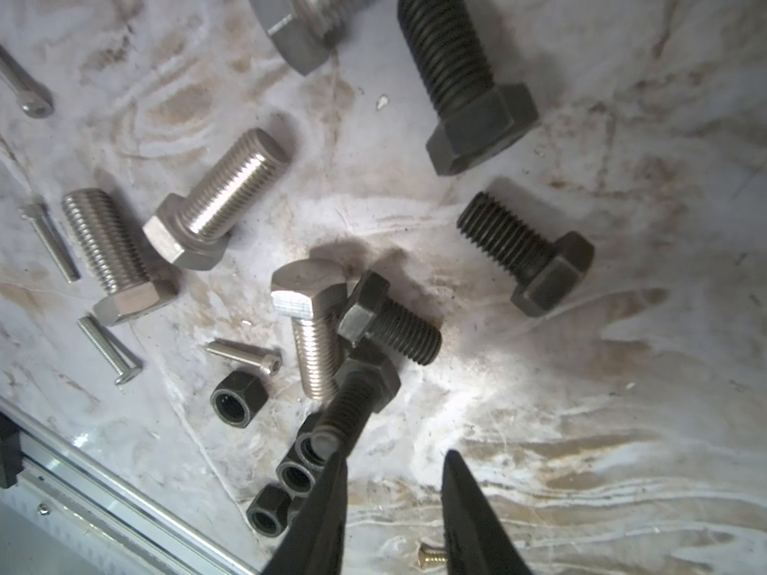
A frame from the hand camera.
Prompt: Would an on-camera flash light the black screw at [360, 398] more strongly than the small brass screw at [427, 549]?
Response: yes

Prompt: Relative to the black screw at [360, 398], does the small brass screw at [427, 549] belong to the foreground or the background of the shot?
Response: the background

